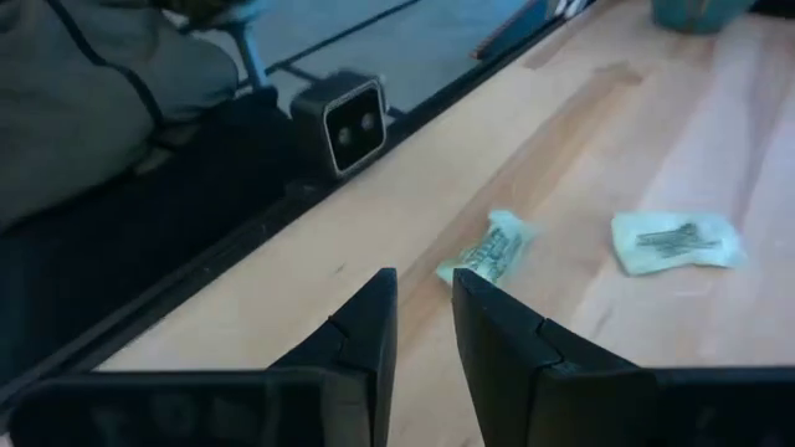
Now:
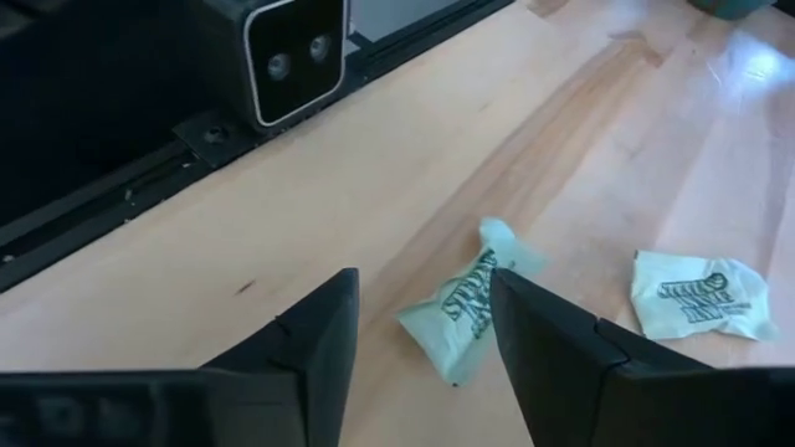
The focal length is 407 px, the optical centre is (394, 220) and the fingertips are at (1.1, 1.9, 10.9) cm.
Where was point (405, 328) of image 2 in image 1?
[444, 279]
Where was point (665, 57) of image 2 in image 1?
[644, 77]
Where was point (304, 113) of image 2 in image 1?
[364, 163]
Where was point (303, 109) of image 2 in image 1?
[362, 161]
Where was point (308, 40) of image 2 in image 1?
[360, 117]
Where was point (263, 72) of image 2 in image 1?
[336, 142]
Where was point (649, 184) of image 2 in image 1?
[630, 171]
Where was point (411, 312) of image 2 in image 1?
[447, 269]
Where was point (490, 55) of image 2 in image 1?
[493, 105]
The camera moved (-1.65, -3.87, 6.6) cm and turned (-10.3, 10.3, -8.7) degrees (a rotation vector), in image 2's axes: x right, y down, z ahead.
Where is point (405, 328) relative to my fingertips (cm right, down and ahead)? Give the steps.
Match in image 1: (444, 279)
Lens distortion: small
Corrected for the turn = (444, 279) rotated by (10.3, -10.3, 8.7) degrees = (367, 207)
Disparity in y = 207 - 328 = -121 px
Pixels from centre = 207 - 220 = -13 px
Depth = (focal length * move down - pixels from centre * move ahead) / disparity = (407 * (-3.87) - (-13) * 6.6) / (-121) = (-1575.09 - (-85.8)) / (-121) = -1489.29 / (-121) = 12.3 cm
Right of the camera = (x - centre x) * depth / focal length = (405 - 394) * 12.3 / 407 = 0.3 cm
Down from the camera = (y - centre y) * depth / focal length = (328 - 220) * 12.3 / 407 = 3.3 cm
Offset = (right, down, depth) - fingertips = (0.3, 3.3, 12.3) - (1.1, 1.9, 10.9) = (-0.8, 1.4, 1.4) cm
Would closing now pinch that exact spot? no
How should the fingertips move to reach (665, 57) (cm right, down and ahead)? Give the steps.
Match in image 1: (644, 77)
Lens distortion: small
Corrected for the turn = (644, 77) rotated by (10.3, -10.3, 8.7) degrees = (589, 42)
Disparity in x = 589 - 665 = -76 px
Pixels from centre = 589 - 394 = 195 px
Depth = (focal length * move right - pixels from centre * move ahead) / disparity = (407 * (-1.65) - 195 * 6.6) / (-76) = (-671.55 - 1287) / (-76) = -1958.55 / (-76) = 25.8 cm
Right of the camera: about 17.4 cm
Down from the camera: about -10.5 cm
Offset = (right, down, depth) - fingertips = (17.4, -10.5, 25.8) - (1.1, 1.9, 10.9) = (16.3, -12.4, 14.9) cm
Would closing now pinch that exact spot? no
